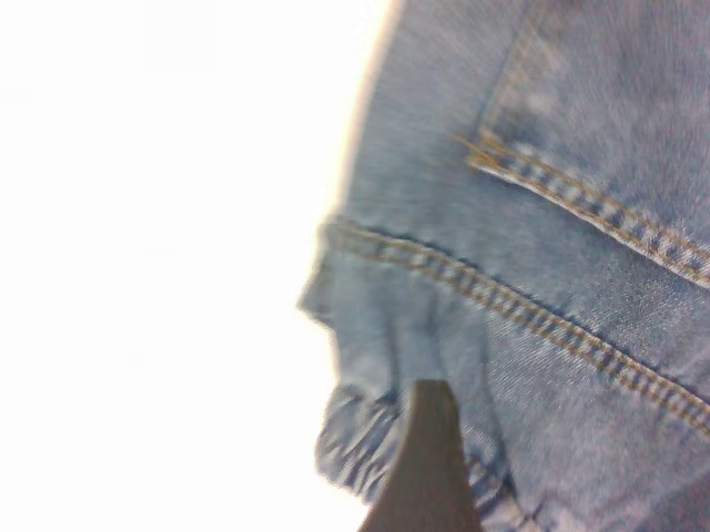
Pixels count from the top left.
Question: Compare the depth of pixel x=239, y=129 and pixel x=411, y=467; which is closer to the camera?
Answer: pixel x=411, y=467

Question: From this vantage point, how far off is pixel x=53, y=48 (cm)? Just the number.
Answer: 32.1

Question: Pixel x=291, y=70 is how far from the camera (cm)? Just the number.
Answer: 29.2

